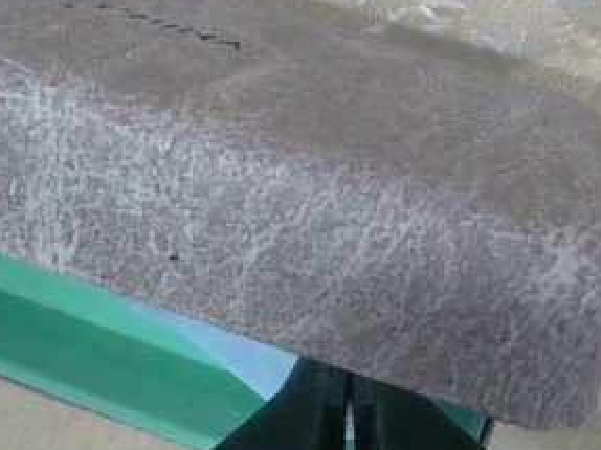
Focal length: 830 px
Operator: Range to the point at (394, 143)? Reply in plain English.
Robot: I'd say 7.3 centimetres.
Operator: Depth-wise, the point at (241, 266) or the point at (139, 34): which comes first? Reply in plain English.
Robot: the point at (241, 266)
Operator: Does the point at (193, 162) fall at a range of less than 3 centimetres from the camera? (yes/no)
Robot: No
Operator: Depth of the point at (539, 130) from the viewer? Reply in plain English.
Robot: Its depth is about 8.9 centimetres.
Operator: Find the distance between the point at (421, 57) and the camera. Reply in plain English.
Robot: 11.5 centimetres or so.
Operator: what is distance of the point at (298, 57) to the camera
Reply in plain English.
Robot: The depth is 9.6 centimetres.
